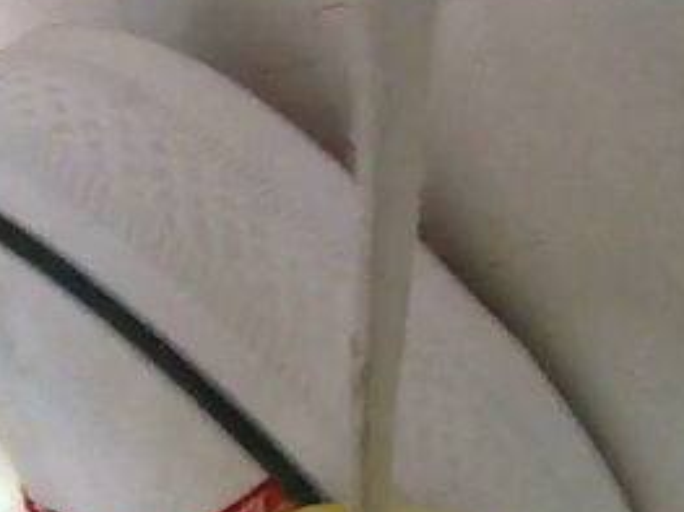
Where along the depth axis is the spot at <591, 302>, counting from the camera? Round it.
Its depth is about 4 inches.
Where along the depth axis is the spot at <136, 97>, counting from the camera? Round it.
Its depth is about 4 inches.
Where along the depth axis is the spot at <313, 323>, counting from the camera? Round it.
Its depth is about 4 inches.
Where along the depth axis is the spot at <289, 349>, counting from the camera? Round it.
Its depth is about 4 inches.
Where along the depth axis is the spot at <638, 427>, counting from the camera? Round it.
Its depth is about 4 inches.
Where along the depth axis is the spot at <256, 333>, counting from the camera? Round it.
Its depth is about 4 inches.
